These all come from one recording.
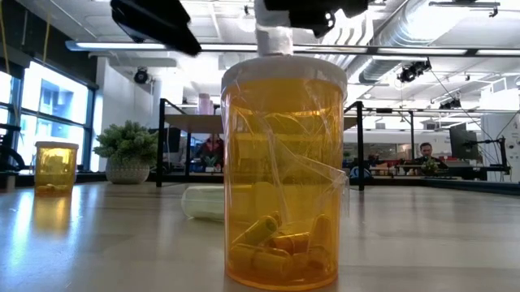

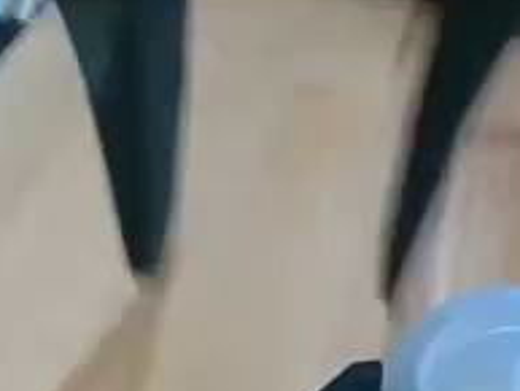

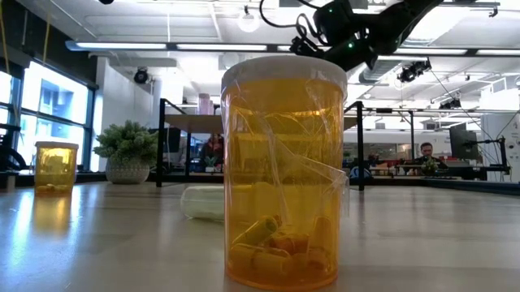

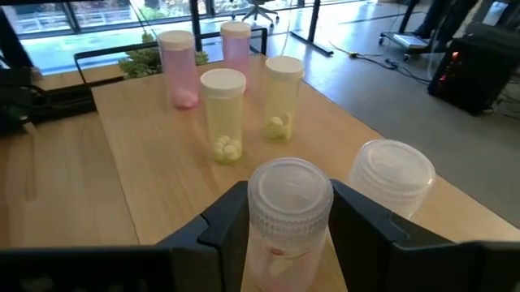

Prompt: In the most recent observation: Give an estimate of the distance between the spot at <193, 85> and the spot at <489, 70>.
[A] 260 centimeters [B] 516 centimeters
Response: A

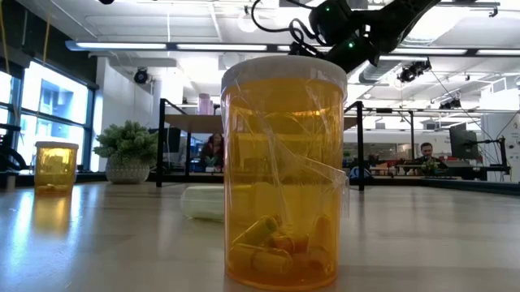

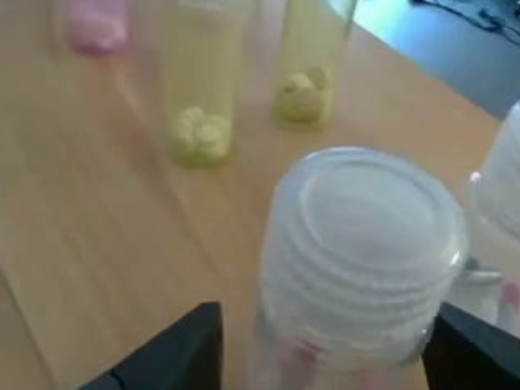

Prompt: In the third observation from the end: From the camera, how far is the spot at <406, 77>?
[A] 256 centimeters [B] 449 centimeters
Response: A

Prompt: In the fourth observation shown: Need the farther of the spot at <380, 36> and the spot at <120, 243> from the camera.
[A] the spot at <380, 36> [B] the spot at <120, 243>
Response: A

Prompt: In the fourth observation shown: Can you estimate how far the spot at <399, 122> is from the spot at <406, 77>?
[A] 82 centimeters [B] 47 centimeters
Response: A

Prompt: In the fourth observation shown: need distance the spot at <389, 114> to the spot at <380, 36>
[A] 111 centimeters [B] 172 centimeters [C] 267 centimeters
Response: B

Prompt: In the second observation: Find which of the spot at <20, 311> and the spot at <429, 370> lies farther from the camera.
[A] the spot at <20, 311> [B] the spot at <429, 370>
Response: A

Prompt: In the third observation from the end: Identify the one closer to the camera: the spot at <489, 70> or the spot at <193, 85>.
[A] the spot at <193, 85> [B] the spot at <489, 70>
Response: A

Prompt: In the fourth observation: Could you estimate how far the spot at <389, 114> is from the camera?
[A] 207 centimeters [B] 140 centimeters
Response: A

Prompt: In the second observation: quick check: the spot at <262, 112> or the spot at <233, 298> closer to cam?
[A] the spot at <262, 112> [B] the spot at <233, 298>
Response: B

